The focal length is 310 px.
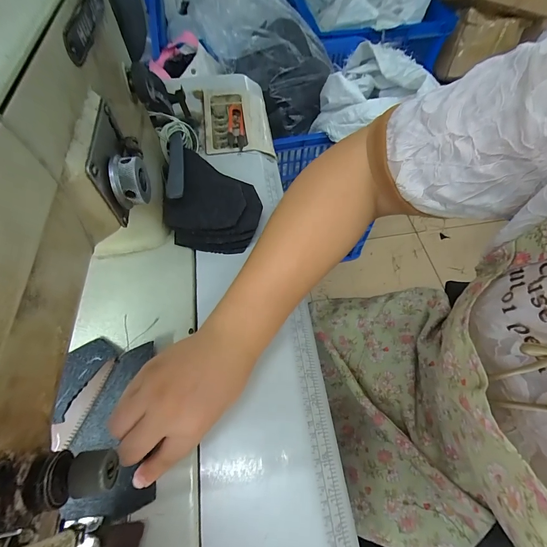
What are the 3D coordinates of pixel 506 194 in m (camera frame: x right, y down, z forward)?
(0.172, -0.058, 0.228)

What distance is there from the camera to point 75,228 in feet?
0.676

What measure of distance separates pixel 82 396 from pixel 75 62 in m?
0.270

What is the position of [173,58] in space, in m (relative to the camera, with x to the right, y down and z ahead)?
(-0.233, -0.501, 0.722)

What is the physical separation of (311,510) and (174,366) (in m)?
0.162

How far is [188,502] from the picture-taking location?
25.0 cm

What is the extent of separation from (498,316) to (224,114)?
1.533 ft

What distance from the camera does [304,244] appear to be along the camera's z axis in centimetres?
27.6

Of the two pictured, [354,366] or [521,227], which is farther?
[354,366]

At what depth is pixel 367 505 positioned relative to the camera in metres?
0.386

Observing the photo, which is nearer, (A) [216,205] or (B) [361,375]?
(A) [216,205]

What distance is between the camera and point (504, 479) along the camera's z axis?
21.3cm

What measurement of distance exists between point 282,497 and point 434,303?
1.150 ft

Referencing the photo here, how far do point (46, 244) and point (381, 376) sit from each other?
1.312 feet

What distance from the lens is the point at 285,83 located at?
66.9 cm

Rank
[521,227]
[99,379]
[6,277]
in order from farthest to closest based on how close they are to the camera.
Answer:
[99,379] → [521,227] → [6,277]

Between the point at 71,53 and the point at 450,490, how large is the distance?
51.6cm

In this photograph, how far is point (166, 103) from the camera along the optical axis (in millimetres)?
393

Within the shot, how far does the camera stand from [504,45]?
1.144 meters

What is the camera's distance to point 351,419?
44.5cm

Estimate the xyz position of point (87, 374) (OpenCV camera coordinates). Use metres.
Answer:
(-0.175, 0.095, 0.291)

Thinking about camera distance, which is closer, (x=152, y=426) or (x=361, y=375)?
(x=152, y=426)

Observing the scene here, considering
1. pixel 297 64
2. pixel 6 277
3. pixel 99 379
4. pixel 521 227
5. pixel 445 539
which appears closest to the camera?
pixel 6 277
